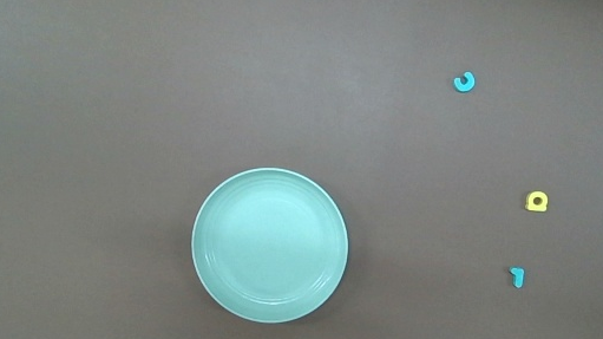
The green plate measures 20 centimeters across.
